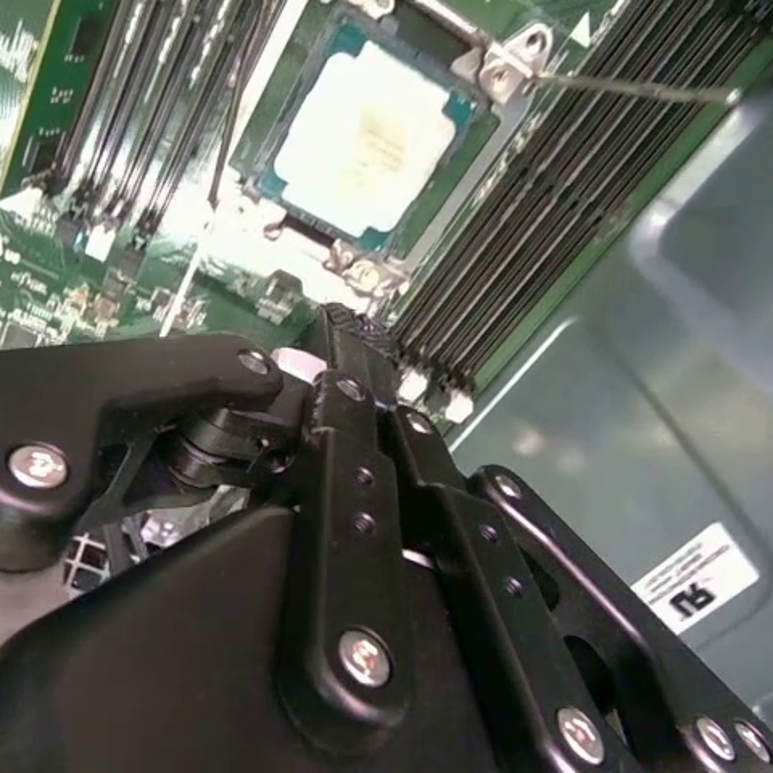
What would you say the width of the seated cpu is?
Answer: Roughly 5.4 cm
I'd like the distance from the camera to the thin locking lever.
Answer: Roughly 18.2 cm
